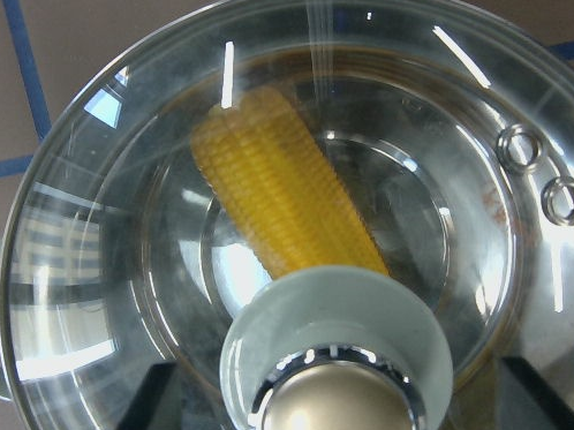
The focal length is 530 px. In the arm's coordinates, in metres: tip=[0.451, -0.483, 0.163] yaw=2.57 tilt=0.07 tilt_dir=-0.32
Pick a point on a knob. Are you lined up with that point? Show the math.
Knob: pixel (337, 419)
Going straight down, the gripper lands at: (334, 371)
Gap right in the image ~ 0.001 m
Gap up in the image ~ 0.000 m
Image right, in the arm's axes = (cos(yaw), sin(yaw)) = (cos(2.57), sin(2.57)) = (-0.841, 0.541)
Image up, in the arm's axes = (-sin(yaw), cos(yaw)) = (-0.541, -0.841)
Move = gap right * image right + gap up * image up = 0.001 * (-0.841, 0.541) + 0.000 * (-0.541, -0.841) = (-0.001, 0.001) m
Target = tip + move = (0.451, -0.483) + (-0.001, 0.001) = (0.450, -0.482) m
Length of the move = sqrt((-0.001)**2 + 0.001**2) = 0.001 m
Lined up (within 0.02 m)? 0.001 < 0.02, so yes
